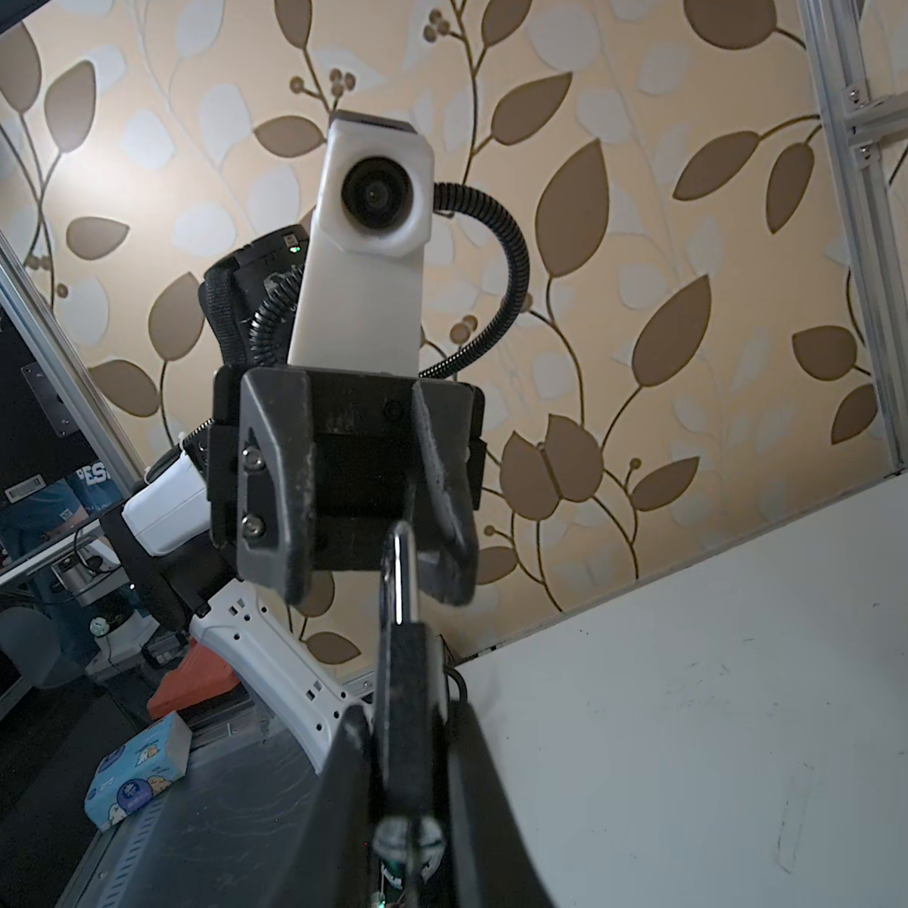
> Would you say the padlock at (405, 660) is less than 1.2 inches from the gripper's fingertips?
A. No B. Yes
B.
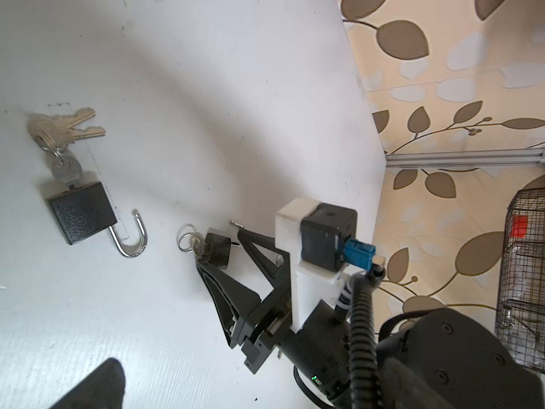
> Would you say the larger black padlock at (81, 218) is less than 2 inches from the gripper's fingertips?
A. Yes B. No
B.
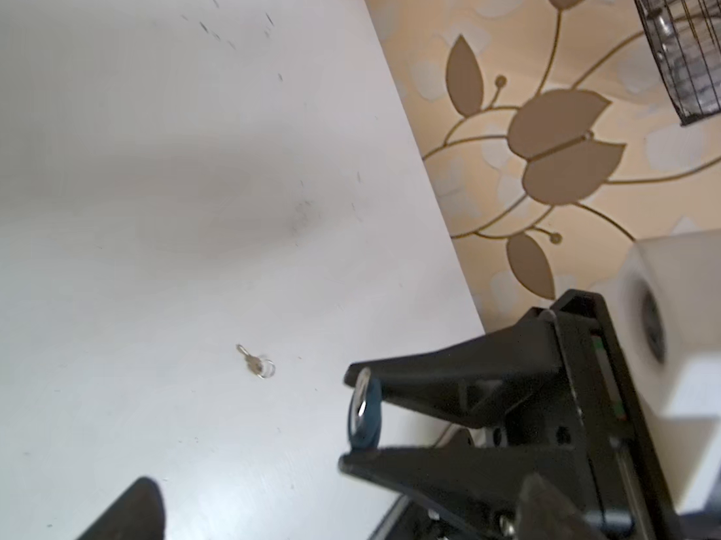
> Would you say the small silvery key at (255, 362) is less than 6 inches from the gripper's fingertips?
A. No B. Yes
A.
